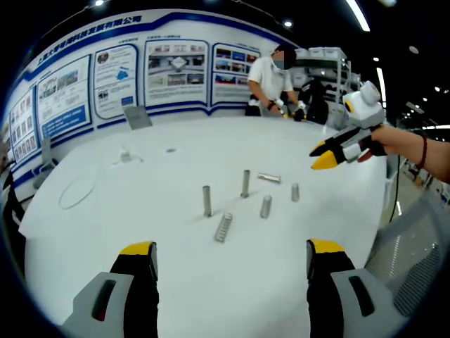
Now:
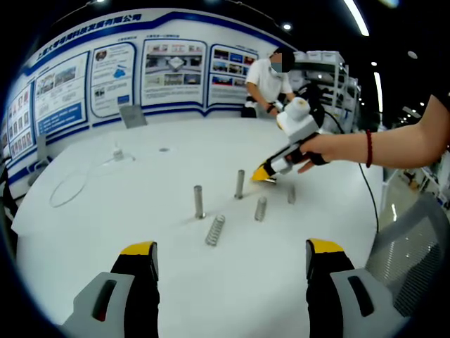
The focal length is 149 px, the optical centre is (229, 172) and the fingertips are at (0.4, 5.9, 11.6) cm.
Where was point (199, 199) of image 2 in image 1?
[207, 198]
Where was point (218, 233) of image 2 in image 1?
[225, 230]
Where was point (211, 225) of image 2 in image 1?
[219, 223]
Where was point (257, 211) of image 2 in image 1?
[263, 209]
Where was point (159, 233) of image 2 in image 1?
[166, 233]
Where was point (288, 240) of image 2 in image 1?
[291, 238]
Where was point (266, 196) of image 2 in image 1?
[271, 195]
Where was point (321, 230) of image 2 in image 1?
[324, 228]
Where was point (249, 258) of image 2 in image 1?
[254, 254]
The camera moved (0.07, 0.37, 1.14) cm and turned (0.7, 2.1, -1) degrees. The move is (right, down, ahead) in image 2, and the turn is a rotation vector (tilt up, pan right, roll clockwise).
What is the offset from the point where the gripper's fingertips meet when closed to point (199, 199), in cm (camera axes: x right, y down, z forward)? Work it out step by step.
Match in image 1: (207, 198)
Lens distortion: small
Without the rotation = (207, 198) rotated by (-0.7, -2.1, 1) degrees = (201, 200)
Shift in x = 201 - 199 = 2 px, too small to triangulate
Estimated depth ≈ 21.2 cm
Right of the camera = (x - centre x) × depth / focal length = (199 - 229) × 21.2 / 149 = -4.3 cm
Down from the camera = (y - centre y) × depth / focal length = (199 - 172) × 21.2 / 149 = 3.8 cm
From the fingertips = (right, down, depth) - fingertips = (-4.3, 3.8, 21.2) - (0.4, 5.9, 11.6) = (-4.7, -2.1, 9.6) cm
Would closing now pinch that exact spot? no
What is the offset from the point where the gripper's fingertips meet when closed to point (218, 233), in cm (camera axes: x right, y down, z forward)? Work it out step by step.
Match in image 1: (225, 230)
Lens distortion: small
Without the rotation = (225, 230) rotated by (-0.7, -2.1, 1) degrees = (218, 232)
Shift in y = 232 - 233 = -1 px, too small to triangulate
Estimated depth ≈ 20.3 cm
Right of the camera ≈ -1.6 cm
Down from the camera ≈ 8.8 cm
From the fingertips = (right, down, depth) - fingertips = (-1.6, 8.8, 20.3) - (0.4, 5.9, 11.6) = (-2.0, 2.9, 8.7) cm
Would closing now pinch that exact spot? no
